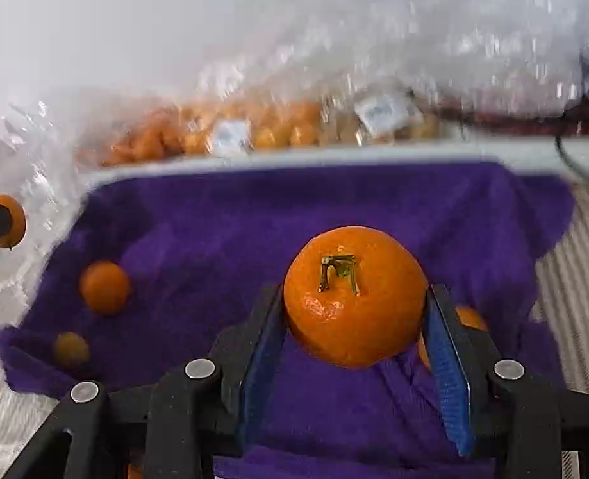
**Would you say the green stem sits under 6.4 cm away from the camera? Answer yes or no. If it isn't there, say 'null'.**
no

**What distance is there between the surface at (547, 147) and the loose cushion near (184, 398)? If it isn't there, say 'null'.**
null

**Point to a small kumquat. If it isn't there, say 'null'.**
(70, 348)

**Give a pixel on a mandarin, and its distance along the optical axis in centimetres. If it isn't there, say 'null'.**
(105, 285), 26.6 cm

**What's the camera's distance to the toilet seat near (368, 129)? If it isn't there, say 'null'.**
null

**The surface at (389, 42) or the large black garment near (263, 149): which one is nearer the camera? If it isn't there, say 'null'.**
null

